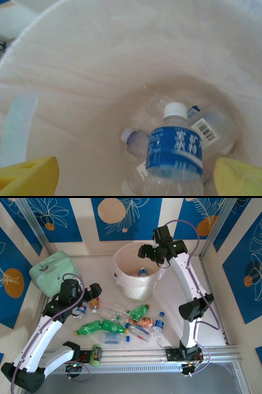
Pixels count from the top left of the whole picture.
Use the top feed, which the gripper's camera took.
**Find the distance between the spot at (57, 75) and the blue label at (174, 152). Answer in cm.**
15.4

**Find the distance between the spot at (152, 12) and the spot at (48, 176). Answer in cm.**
13.9

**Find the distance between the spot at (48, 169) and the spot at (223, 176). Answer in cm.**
7.9

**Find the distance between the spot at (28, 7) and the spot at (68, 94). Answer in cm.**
40.9

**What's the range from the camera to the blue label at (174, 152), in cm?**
19.2

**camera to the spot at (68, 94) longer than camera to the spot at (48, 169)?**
yes

